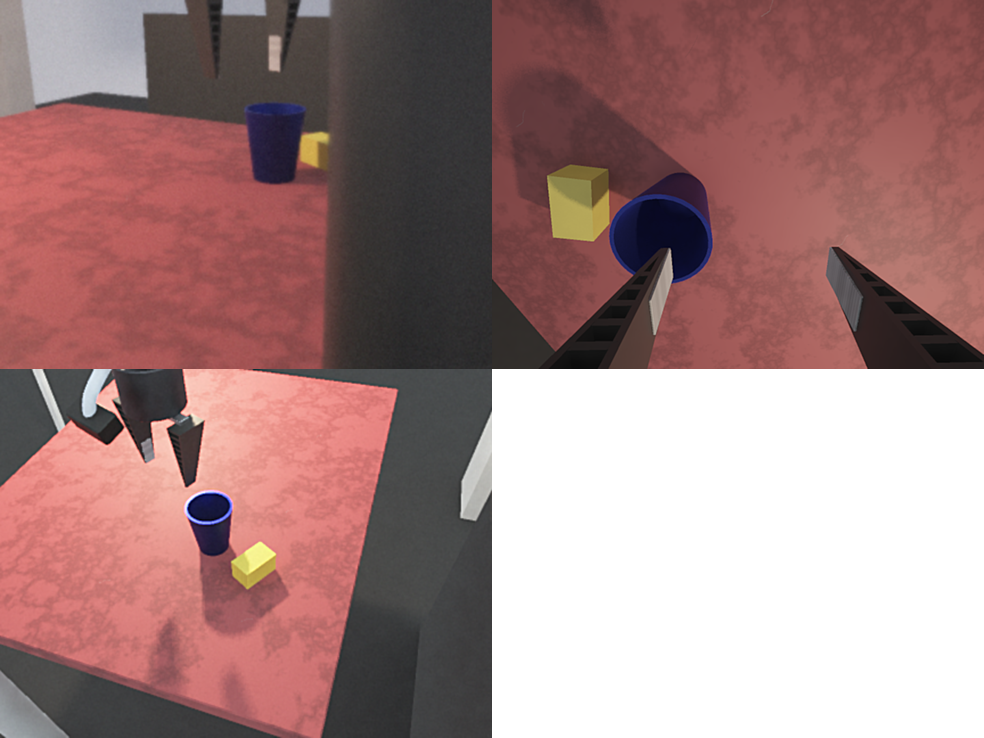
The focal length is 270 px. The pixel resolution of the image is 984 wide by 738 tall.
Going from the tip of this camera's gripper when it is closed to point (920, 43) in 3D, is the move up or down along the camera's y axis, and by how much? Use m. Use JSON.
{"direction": "up", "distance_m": 0.156}

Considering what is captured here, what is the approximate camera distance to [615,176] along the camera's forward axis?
0.255 metres

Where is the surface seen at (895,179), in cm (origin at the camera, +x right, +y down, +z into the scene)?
(15.4, -0.4, 26.4)

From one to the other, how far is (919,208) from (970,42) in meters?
0.151

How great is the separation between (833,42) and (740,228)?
186mm

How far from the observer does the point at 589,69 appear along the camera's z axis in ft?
0.733

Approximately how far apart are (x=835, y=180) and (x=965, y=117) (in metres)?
0.126

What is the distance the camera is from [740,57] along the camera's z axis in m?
0.224

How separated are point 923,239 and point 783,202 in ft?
0.517

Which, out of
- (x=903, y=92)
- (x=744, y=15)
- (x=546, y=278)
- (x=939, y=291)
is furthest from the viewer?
(x=939, y=291)

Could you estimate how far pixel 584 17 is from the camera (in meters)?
0.211

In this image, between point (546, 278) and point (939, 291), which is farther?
point (939, 291)

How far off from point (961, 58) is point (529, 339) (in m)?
0.847

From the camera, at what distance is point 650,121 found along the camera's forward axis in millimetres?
239

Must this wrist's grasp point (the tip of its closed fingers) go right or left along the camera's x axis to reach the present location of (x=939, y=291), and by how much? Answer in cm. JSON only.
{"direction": "right", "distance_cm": 22.5}

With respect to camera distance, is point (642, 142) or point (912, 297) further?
point (912, 297)

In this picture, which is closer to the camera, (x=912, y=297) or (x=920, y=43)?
(x=920, y=43)

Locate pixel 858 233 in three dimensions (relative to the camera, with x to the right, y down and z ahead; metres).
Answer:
(0.125, 0.051, 0.282)

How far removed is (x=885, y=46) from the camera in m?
0.224

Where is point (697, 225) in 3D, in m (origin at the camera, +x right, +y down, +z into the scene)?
(-0.036, 0.037, 0.244)

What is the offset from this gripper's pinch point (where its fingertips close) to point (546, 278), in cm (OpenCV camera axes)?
(-21.1, 6.1, 15.0)

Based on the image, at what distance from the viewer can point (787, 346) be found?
13.08 inches

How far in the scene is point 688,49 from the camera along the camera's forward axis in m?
0.221

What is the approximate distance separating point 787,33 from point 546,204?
268mm

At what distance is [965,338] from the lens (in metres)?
0.337

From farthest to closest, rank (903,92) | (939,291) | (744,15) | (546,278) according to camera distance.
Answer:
(939,291) → (546,278) → (903,92) → (744,15)

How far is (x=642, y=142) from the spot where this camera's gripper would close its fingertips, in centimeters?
16.0
